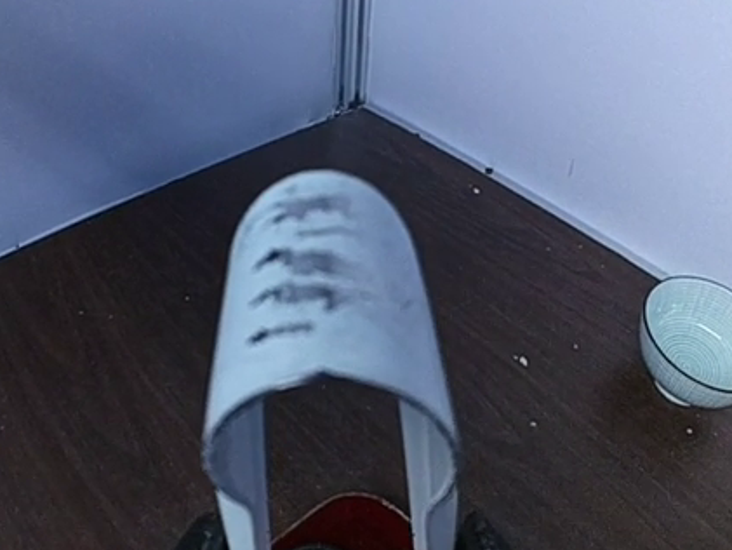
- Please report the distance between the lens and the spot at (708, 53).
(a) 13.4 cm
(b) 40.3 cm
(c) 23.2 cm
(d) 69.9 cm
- (b)
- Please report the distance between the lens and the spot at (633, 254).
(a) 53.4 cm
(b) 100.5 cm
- (a)
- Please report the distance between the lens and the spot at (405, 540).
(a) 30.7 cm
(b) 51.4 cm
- (a)
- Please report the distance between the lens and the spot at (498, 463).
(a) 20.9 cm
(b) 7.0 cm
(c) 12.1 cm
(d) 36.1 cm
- (d)
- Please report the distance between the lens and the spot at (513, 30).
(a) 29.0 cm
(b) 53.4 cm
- (b)
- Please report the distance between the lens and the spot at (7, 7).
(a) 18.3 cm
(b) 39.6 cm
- (b)
